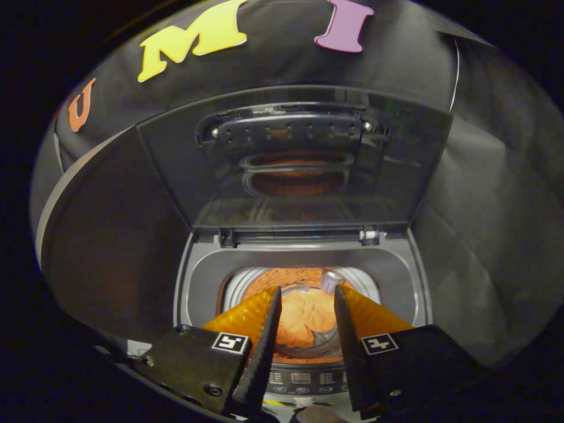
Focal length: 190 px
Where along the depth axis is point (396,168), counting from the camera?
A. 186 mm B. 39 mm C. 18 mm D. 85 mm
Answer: A
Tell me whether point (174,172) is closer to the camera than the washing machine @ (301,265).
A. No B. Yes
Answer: B
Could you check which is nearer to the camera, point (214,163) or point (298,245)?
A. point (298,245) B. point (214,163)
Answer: B
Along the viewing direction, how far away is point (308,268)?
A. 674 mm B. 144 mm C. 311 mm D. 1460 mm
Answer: C
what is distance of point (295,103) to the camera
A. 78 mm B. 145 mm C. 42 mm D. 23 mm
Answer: B
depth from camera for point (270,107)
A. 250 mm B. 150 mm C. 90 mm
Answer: B
